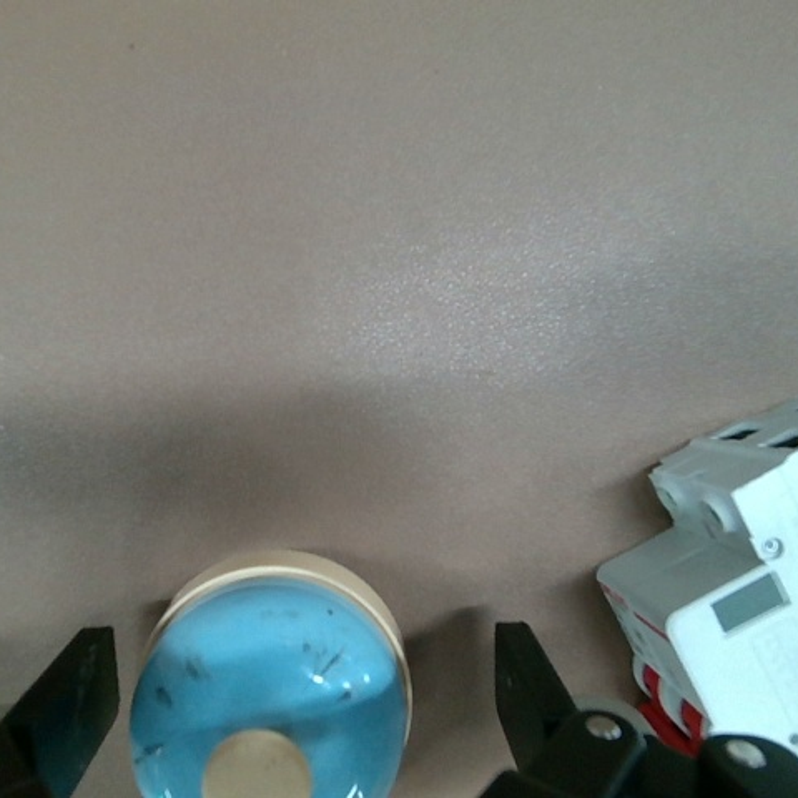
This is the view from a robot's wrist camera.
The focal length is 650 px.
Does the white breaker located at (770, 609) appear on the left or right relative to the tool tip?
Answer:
right
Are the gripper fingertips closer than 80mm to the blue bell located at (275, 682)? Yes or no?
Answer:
yes
